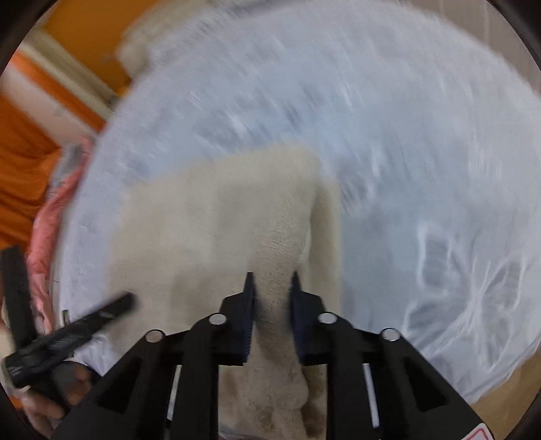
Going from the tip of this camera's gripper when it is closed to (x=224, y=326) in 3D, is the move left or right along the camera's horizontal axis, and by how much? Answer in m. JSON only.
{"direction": "left", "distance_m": 0.020}

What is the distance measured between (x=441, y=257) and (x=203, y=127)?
1.356ft

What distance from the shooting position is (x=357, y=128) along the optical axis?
22.0 centimetres

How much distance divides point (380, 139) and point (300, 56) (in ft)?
1.020

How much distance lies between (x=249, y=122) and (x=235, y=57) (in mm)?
410

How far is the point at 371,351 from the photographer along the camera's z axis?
0.064 metres

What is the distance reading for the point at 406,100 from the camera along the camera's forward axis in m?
0.207

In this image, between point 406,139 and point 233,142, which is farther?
point 233,142

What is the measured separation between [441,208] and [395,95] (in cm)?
18.2

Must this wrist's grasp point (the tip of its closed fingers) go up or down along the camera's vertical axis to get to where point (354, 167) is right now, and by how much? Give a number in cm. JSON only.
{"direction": "up", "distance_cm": 10.1}

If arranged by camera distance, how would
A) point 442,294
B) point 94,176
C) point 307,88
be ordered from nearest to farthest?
point 442,294 < point 307,88 < point 94,176

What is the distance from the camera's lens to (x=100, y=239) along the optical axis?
38.7 cm

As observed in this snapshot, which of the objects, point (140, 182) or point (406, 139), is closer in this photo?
point (406, 139)

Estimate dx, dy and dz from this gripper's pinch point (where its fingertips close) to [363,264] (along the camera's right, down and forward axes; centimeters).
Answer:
(7.9, -0.4, 4.0)

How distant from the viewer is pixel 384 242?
168mm

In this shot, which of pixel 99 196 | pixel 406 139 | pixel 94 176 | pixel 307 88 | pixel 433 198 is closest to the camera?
pixel 433 198

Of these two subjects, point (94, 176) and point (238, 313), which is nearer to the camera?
point (238, 313)

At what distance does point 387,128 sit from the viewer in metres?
0.204

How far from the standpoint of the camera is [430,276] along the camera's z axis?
0.140 metres

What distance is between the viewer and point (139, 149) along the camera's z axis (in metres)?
0.464

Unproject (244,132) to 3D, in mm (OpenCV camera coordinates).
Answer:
(-41, -143, 293)

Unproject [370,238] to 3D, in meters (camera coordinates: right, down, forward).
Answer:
(0.089, 0.010, 0.175)

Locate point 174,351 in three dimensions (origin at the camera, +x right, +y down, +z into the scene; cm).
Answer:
(-3.7, 4.8, 6.4)

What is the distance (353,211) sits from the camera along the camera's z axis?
190 mm

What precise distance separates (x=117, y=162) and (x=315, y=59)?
2.073 ft

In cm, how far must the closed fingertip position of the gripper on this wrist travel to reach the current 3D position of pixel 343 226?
9.7

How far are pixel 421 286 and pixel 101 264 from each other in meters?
0.545
